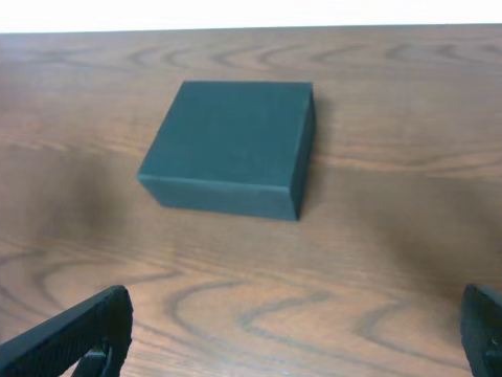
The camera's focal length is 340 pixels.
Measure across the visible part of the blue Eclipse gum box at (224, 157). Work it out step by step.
Actual span ≈ 18.9 cm
Opposite edges: (219, 211), (233, 82)
Span in the image = √((233 - 219)² + (211 - 82)²) = 130 px
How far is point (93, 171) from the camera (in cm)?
56.0
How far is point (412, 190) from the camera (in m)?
0.462
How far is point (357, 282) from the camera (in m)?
0.407
